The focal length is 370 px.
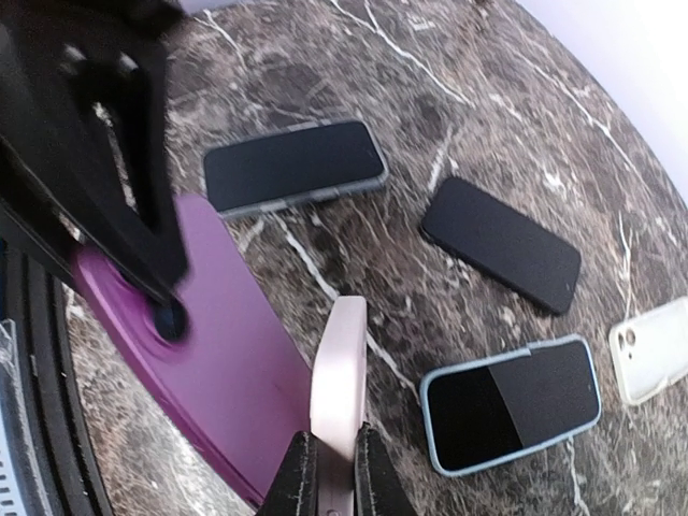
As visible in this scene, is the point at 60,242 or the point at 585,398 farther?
the point at 585,398

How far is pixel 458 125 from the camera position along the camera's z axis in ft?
1.102

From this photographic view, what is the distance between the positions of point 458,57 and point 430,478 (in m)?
0.438

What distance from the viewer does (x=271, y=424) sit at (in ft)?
0.354

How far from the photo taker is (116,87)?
8.4cm

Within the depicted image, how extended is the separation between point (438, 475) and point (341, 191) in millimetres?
224

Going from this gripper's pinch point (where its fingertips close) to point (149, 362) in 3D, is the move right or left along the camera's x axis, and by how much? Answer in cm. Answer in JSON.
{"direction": "left", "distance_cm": 4.5}

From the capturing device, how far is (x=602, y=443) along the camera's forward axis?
22.5 centimetres

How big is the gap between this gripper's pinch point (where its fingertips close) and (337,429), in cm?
1.4

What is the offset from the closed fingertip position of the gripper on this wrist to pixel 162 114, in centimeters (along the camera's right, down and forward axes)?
(-5.1, -9.5, 0.2)

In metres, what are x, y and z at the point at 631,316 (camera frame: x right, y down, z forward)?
(0.285, 0.055, 0.270)

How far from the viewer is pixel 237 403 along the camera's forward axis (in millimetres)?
100

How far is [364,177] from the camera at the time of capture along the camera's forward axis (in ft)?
0.950

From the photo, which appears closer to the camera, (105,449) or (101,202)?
(101,202)

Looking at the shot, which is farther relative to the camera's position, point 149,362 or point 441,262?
point 441,262

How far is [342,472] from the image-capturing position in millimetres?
71

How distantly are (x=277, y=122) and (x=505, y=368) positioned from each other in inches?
11.09

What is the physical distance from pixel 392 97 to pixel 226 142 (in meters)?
0.170

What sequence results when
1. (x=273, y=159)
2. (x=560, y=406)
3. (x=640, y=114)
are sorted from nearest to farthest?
(x=560, y=406)
(x=273, y=159)
(x=640, y=114)

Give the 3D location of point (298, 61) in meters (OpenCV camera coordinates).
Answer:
(-0.038, -0.213, 0.358)

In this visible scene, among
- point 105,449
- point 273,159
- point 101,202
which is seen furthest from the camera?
point 273,159

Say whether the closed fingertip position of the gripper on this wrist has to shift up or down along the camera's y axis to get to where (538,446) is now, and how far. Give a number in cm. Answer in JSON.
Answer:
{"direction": "down", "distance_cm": 8.3}

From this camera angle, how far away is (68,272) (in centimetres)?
7.7

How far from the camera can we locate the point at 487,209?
291 mm

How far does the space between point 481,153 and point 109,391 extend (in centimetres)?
37.7

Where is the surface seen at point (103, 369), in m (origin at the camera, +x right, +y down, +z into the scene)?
(-0.169, 0.081, 0.227)

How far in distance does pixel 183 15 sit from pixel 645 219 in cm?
46.4
